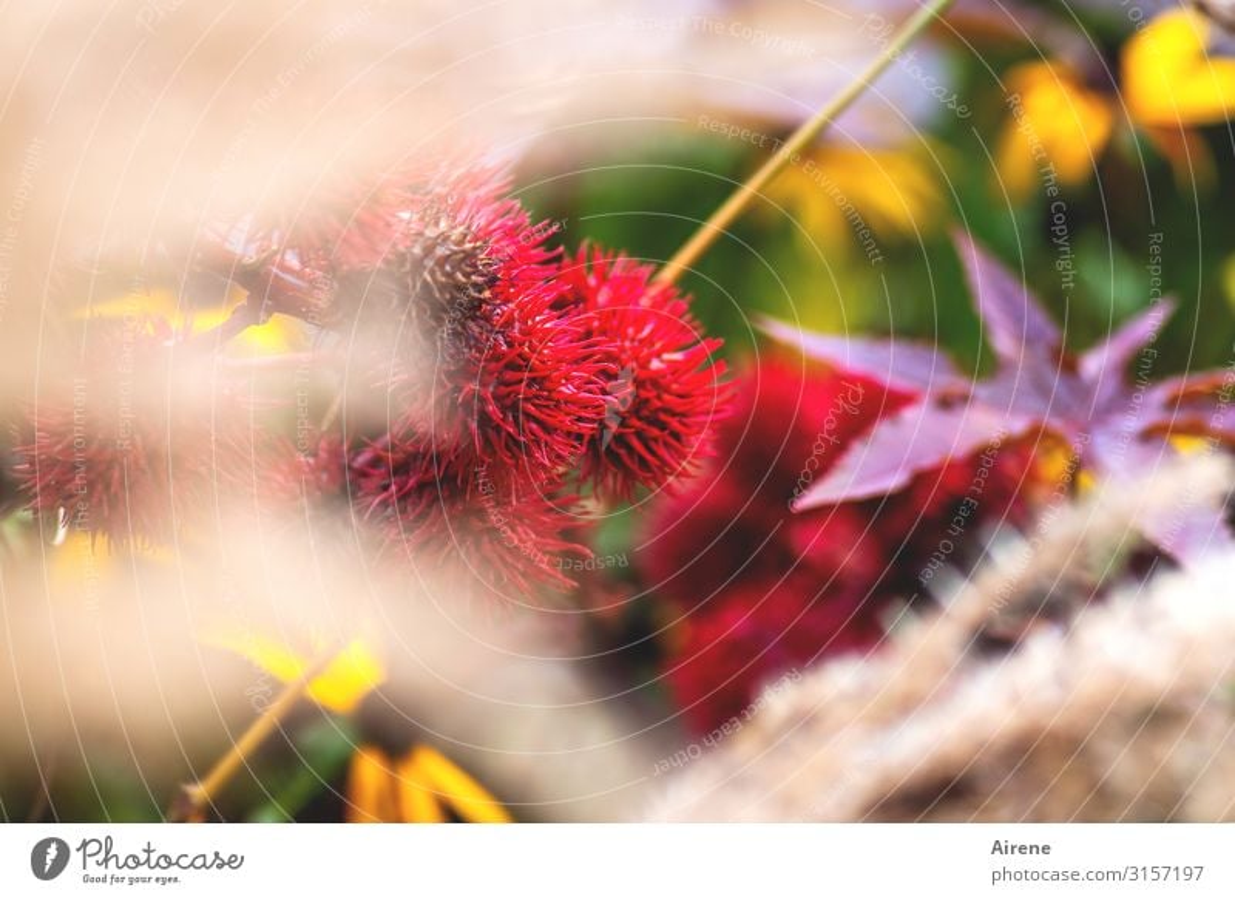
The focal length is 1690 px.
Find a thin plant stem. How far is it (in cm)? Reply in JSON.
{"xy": [241, 749], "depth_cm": 34.7}
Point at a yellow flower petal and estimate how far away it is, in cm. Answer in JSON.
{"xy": [297, 660], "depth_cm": 34.3}
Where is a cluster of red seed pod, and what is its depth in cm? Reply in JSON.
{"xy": [454, 369], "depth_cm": 31.1}
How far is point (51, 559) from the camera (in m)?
0.34
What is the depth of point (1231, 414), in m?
0.36
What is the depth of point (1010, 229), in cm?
37.4
